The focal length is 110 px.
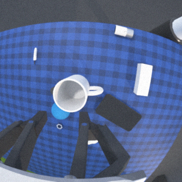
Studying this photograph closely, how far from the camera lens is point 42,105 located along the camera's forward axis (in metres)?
0.333

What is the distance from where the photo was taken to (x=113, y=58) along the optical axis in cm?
28.7

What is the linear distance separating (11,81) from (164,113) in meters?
0.580

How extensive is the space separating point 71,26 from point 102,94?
8.82 inches

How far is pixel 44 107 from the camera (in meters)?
0.334

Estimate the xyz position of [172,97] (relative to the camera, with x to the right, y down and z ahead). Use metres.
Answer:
(0.295, 0.022, 0.303)

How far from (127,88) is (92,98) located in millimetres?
107

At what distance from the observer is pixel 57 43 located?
0.926ft

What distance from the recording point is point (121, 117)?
1.047 feet

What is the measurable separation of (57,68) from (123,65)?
0.636ft

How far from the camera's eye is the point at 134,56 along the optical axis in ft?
0.925

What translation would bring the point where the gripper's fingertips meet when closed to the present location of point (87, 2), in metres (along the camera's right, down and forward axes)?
(0.023, -1.079, 0.830)

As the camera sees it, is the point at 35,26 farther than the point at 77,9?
No

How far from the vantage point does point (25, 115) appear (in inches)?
13.71

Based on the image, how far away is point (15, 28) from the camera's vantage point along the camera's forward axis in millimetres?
268

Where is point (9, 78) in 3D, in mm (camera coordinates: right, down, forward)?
(-308, -48, 316)

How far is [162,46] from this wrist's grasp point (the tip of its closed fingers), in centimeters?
35.0

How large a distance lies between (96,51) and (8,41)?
329mm

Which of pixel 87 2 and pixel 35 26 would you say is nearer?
pixel 35 26

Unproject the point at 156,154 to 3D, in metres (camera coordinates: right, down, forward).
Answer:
(0.312, 0.288, 0.368)

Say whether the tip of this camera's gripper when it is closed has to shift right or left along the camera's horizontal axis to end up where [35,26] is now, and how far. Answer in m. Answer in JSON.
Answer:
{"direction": "left", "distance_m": 0.146}

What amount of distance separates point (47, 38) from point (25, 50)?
0.291ft

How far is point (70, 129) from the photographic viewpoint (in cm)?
34.9
